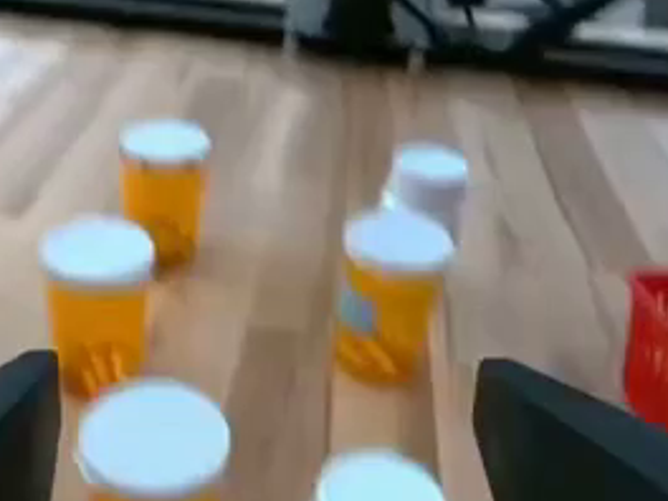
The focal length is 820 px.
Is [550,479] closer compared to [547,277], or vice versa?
[550,479]

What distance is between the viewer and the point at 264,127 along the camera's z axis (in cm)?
58.3

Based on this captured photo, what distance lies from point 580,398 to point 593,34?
2.496 feet

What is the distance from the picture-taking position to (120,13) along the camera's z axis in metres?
0.726

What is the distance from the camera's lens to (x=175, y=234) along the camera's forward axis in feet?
1.354

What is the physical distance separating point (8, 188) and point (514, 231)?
0.301 meters

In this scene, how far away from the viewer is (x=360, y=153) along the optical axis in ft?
1.862

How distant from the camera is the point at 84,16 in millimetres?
728

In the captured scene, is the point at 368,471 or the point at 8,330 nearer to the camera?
the point at 368,471

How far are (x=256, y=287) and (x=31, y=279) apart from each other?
0.114 metres

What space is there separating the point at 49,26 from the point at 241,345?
0.454 metres

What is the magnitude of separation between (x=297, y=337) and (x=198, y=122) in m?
0.242

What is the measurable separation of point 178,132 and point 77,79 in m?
0.249

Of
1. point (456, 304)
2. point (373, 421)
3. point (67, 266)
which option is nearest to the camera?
point (67, 266)

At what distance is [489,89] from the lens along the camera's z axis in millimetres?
700

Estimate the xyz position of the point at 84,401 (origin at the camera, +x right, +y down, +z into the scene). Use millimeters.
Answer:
(-104, 63, 331)

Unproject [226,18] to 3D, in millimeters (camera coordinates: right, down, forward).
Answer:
(-98, -207, 730)

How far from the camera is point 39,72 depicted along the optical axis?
61.6 centimetres

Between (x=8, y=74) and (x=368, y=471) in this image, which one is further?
(x=8, y=74)

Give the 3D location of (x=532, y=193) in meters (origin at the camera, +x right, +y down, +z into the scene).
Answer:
(0.125, -0.037, 0.554)

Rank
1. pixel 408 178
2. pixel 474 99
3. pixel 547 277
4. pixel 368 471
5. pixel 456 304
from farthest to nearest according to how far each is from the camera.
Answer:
pixel 474 99, pixel 547 277, pixel 456 304, pixel 408 178, pixel 368 471

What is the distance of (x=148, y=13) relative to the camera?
726 millimetres

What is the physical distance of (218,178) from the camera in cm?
51.3
